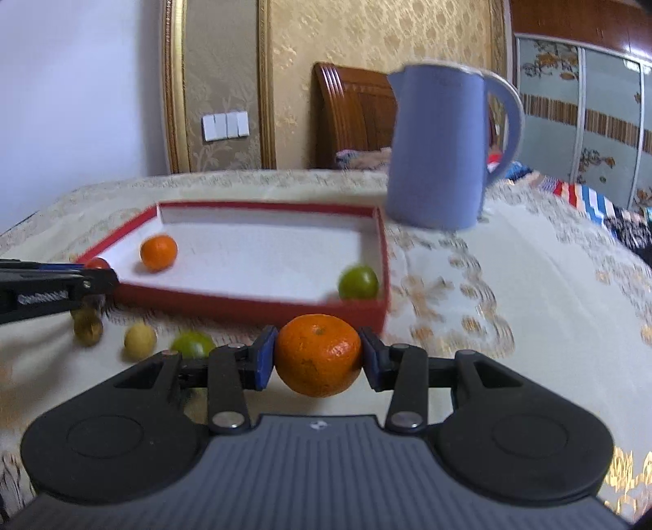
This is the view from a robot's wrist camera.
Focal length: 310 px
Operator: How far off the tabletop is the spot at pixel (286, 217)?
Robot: 1.6 centimetres
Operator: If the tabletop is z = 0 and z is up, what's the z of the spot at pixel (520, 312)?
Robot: 0.0 centimetres
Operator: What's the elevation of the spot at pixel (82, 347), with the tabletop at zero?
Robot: 0.0 centimetres
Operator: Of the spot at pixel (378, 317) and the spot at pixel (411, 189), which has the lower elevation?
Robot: the spot at pixel (378, 317)
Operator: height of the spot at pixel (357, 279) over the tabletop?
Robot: 3.0 centimetres
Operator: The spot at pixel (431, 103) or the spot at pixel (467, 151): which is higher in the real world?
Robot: the spot at pixel (431, 103)
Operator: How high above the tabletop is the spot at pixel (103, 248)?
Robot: 2.5 centimetres
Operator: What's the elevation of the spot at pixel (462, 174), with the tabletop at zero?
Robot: 7.7 centimetres
